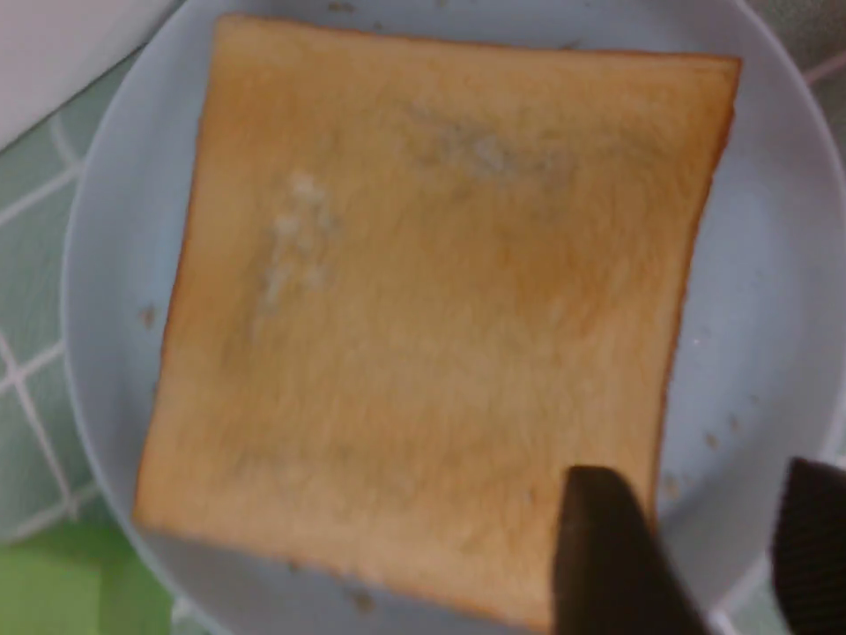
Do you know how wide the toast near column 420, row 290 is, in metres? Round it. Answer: Approx. 0.11 metres
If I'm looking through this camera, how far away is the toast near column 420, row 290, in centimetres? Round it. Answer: Approx. 17 centimetres
